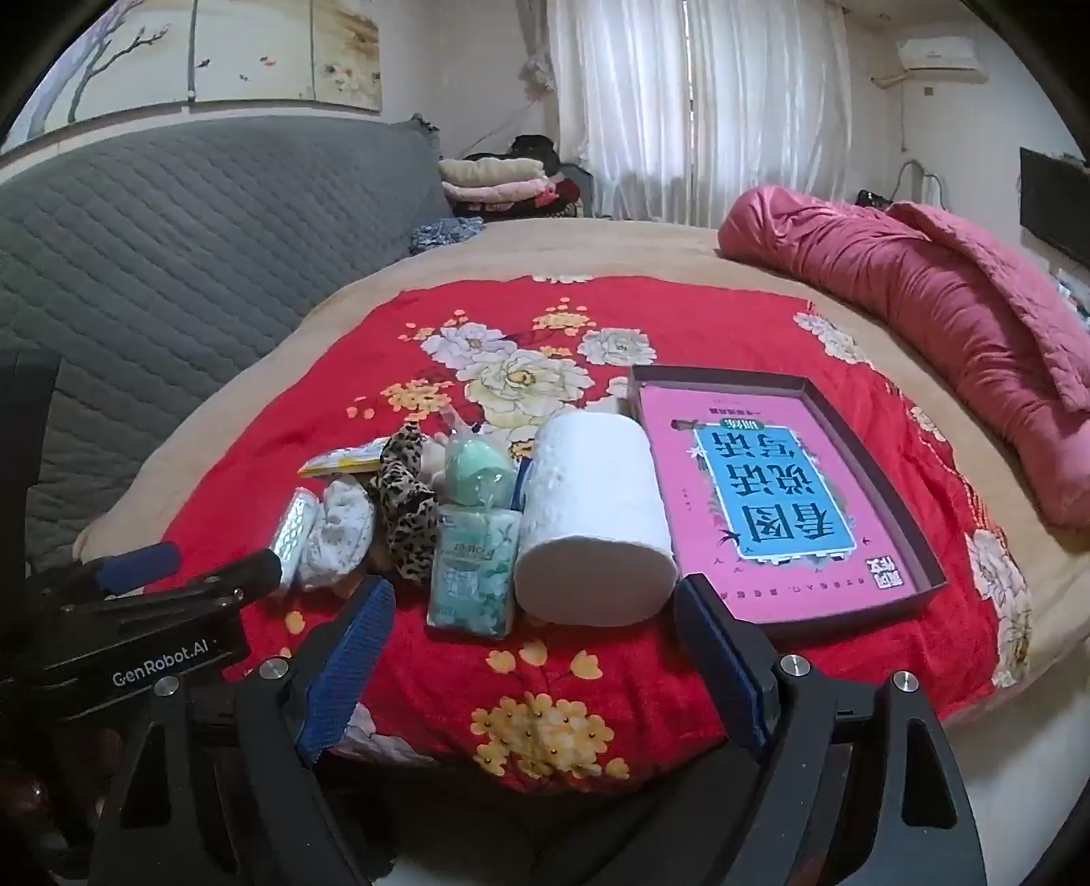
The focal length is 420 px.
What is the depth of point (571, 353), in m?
0.55
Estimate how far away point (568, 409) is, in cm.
43.1
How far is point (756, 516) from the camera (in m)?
0.30
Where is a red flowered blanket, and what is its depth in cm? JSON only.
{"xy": [588, 709], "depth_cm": 21.6}
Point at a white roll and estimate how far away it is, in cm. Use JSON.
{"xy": [596, 561], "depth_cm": 21.4}
